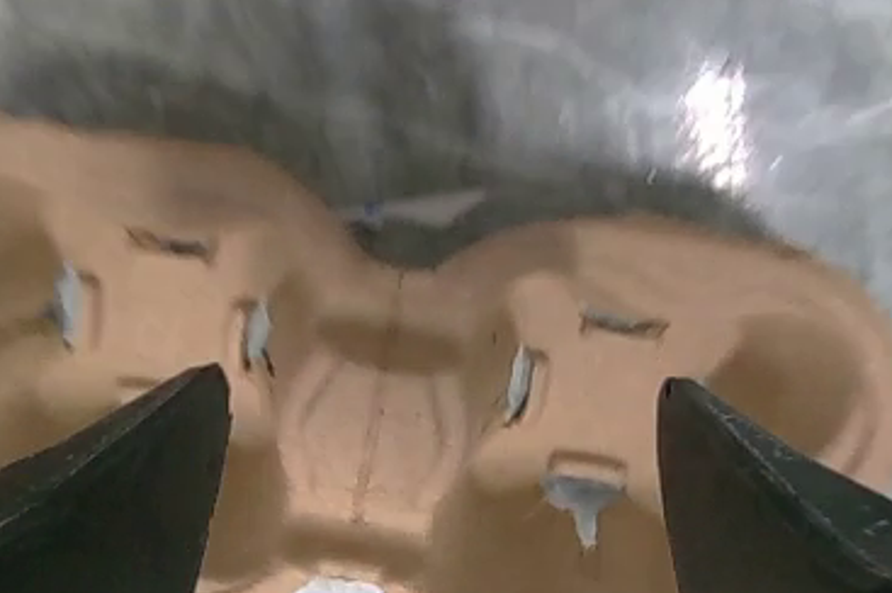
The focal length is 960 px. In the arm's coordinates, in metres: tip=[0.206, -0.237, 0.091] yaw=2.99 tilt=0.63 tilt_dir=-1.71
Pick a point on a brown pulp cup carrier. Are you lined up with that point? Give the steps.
Brown pulp cup carrier: pixel (441, 443)
Spot straight below the gripper: (451, 322)
Gap right in the picture: about -0.002 m
Gap up in the picture: about -0.025 m
Picture right, in the arm's axes = (cos(yaw), sin(yaw)) = (cos(2.99), sin(2.99)) = (-0.989, 0.151)
Picture up, in the arm's axes = (-sin(yaw), cos(yaw)) = (-0.151, -0.989)
Move = gap right * picture right + gap up * picture up = -0.002 * (-0.989, 0.151) + (-0.025) * (-0.151, -0.989) = (0.006, 0.024) m
Target = tip + move = (0.206, -0.237) + (0.006, 0.024) = (0.212, -0.213) m
Length of the move = sqrt(0.006^2 + 0.024^2) = 0.025 m
Lined up (within 0.02 m)? 0.025 >= 0.02, so no
